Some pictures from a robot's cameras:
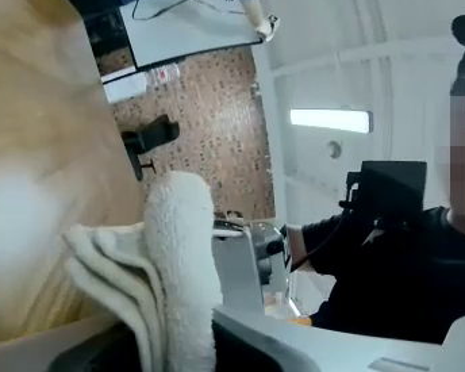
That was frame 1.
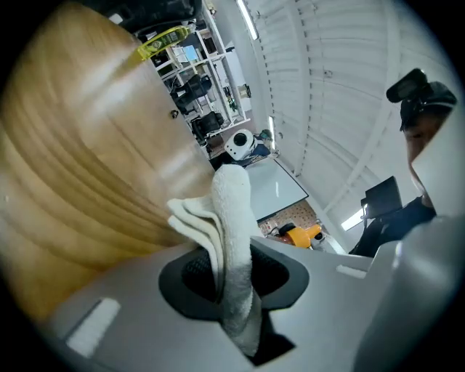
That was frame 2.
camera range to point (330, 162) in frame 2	201 centimeters.
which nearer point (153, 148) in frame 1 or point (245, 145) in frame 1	Point (153, 148) in frame 1.
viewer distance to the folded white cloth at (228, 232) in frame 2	8 centimeters.
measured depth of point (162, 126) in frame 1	252 centimeters.
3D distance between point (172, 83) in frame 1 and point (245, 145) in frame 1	150 centimeters.
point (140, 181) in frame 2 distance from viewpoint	10 centimeters.
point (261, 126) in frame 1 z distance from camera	344 centimeters.
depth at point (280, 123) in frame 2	327 centimeters.
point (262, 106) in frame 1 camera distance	333 centimeters.
